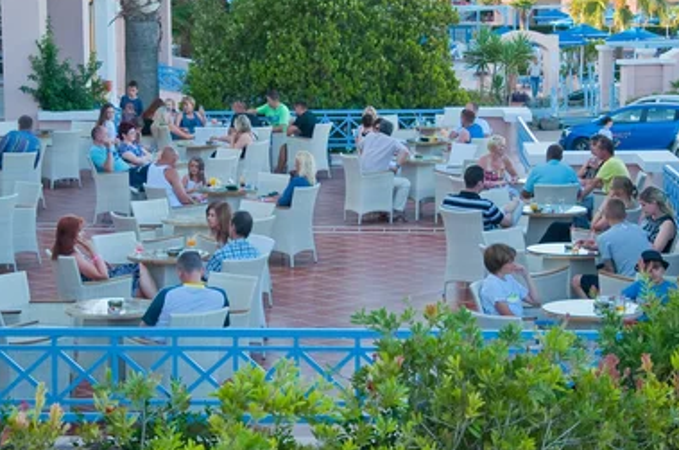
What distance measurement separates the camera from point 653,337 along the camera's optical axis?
631cm

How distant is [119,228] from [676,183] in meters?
5.08

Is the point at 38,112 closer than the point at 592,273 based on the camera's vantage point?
No

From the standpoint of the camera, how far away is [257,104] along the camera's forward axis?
2296 cm

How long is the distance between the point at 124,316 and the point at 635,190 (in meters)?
6.06

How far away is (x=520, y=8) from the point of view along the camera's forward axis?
60.9m

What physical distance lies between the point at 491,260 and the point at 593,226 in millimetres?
3047

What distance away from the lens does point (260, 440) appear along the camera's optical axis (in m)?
4.92

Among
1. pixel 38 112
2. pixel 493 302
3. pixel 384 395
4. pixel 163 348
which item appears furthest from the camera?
pixel 38 112

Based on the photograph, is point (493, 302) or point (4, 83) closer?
point (493, 302)

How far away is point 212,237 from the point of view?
37.1 ft

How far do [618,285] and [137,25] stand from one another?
15.0 m

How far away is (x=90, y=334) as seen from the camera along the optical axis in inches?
290

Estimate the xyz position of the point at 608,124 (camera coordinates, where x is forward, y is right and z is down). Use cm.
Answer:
(2392, 436, -163)

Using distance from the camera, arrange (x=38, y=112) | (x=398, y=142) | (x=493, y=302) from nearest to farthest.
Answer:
(x=493, y=302), (x=398, y=142), (x=38, y=112)

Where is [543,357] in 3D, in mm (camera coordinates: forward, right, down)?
(5775, 798, 518)

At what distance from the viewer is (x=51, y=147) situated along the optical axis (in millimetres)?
19044

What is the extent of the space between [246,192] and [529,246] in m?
3.52

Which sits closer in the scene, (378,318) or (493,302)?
(378,318)

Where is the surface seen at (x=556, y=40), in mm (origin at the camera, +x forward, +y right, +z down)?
(42503, 6271, -5342)

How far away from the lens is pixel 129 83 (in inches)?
838

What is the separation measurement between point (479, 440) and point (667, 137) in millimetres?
25037

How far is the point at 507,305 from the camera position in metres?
9.30
